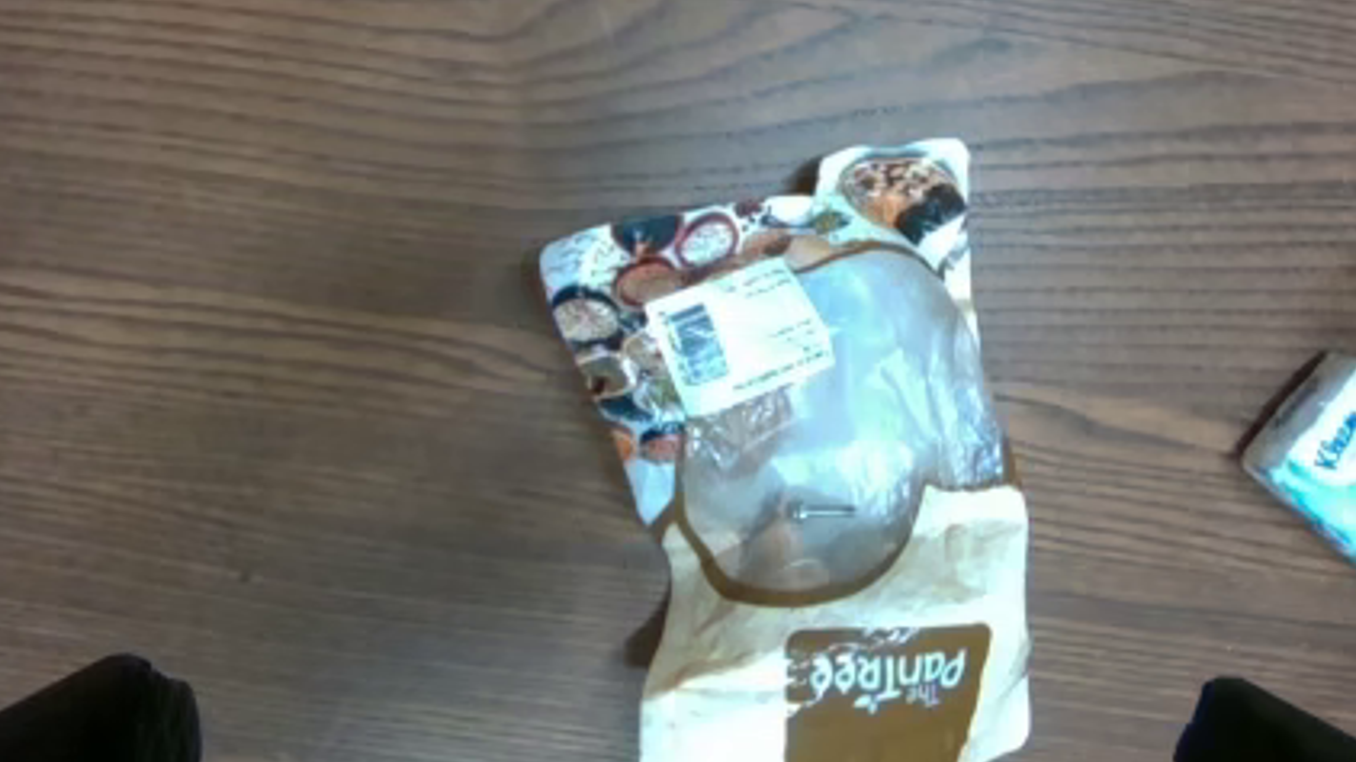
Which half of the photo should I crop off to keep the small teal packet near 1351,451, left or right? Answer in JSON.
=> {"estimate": "left"}
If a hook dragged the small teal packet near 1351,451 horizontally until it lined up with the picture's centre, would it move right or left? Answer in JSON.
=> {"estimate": "left"}
